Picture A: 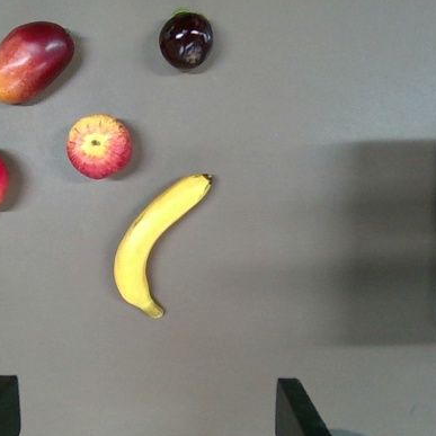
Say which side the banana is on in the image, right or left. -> left
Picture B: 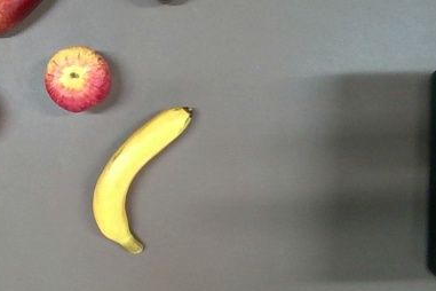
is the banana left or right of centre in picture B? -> left
